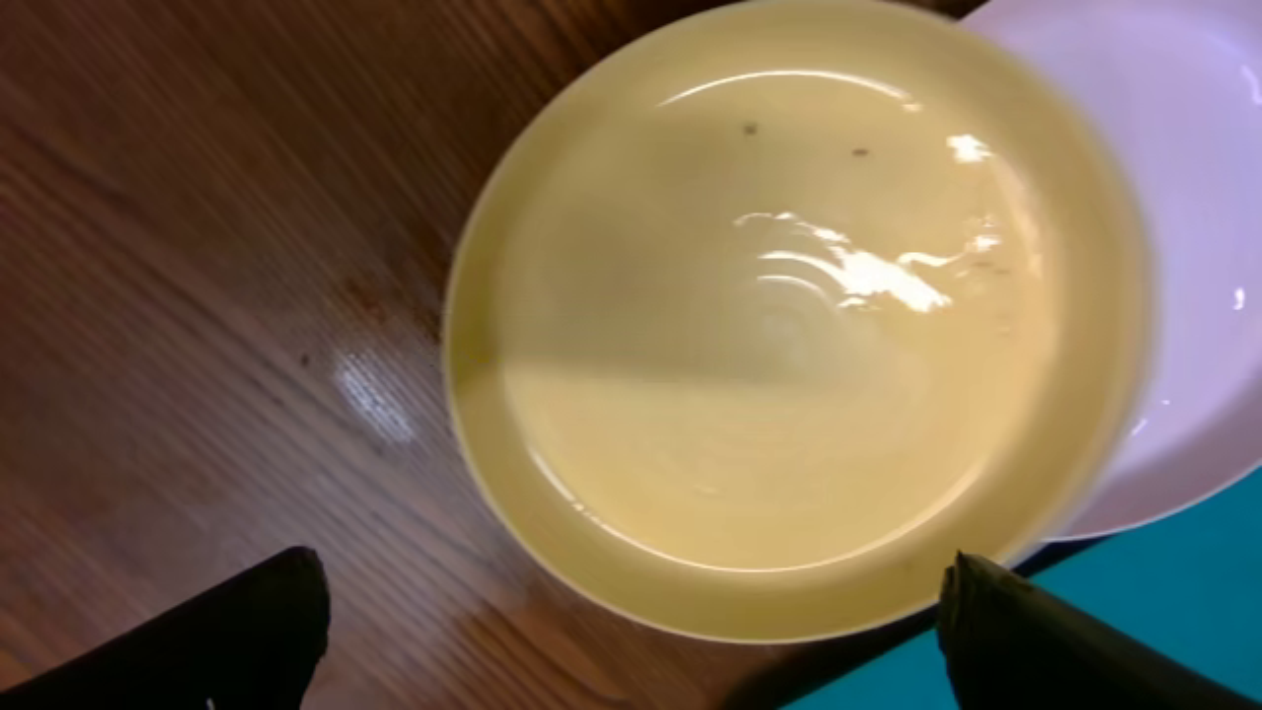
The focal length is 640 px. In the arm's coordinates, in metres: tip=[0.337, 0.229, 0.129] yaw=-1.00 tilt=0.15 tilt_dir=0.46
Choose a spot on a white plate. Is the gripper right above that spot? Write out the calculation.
White plate: pixel (1154, 60)
Going straight down, the gripper lands at: (624, 347)
Gap right in the image ≈ 0.159 m
Gap up in the image ≈ 0.090 m
Image right, in the arm's axes = (cos(yaw), sin(yaw)) = (cos(-1.00), sin(-1.00)) = (0.540, -0.841)
Image up, in the arm's axes = (-sin(yaw), cos(yaw)) = (0.841, 0.540)
Move = gap right × image right + gap up × image up = 0.159 × (0.540, -0.841) + 0.090 × (0.841, 0.540) = (0.162, -0.085) m
Target = tip + move = (0.337, 0.229) + (0.162, -0.085) = (0.499, 0.144) m
Distance to move = √(0.162² + (-0.085)²) = 0.183 m
Lined up (within 0.02 m)? 0.183 ≥ 0.02, so no
